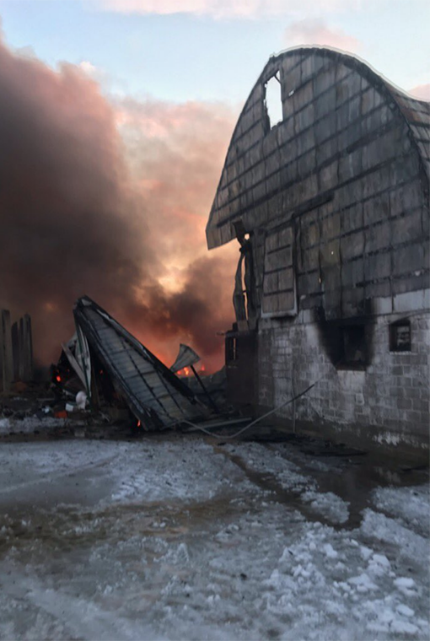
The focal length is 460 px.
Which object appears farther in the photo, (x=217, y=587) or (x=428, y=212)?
(x=428, y=212)

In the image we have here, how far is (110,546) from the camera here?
177 inches

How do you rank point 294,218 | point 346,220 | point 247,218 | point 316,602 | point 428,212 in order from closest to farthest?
1. point 316,602
2. point 428,212
3. point 346,220
4. point 294,218
5. point 247,218

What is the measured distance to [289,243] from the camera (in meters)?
12.0

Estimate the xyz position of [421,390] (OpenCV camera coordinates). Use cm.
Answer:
(363, 124, 812)

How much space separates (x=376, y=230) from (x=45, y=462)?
7.69m

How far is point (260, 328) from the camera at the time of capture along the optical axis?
1345cm

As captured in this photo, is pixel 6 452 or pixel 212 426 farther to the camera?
pixel 212 426

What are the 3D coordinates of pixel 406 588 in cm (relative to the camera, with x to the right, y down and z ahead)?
(153, 213, 367)

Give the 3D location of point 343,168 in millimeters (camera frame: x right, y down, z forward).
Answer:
(2844, -3366, 10188)

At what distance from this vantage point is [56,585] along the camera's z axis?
373cm

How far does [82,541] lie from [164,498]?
1645 mm

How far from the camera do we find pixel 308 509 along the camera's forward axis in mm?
5684

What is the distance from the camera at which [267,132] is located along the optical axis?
522 inches

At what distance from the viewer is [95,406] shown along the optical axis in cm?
1439

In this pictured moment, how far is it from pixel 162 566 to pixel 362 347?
23.3ft

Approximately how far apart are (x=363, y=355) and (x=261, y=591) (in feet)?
22.3

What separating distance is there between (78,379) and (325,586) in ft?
45.7

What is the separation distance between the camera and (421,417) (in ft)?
26.5

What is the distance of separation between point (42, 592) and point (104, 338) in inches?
444

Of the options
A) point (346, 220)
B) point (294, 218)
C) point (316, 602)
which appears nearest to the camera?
point (316, 602)

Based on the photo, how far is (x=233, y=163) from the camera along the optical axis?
49.3ft

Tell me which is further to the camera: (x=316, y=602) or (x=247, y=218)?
(x=247, y=218)
